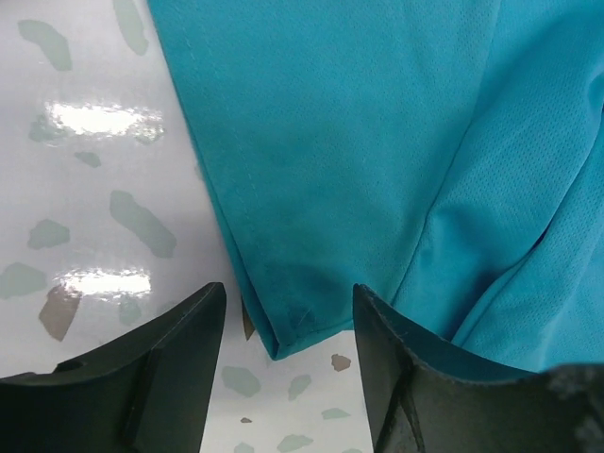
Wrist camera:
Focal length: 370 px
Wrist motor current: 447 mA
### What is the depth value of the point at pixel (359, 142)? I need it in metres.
0.150

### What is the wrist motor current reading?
447 mA

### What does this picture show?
Two dark gripper fingers are positioned near the corner of a teal piece of fabric lying on a glossy white surface with grey and brown patches.

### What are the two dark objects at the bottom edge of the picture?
Gripper fingers

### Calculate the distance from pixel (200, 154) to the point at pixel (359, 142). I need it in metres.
0.063

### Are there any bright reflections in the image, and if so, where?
Yes, two bright glare spots reflect off the shiny surface on the left side.

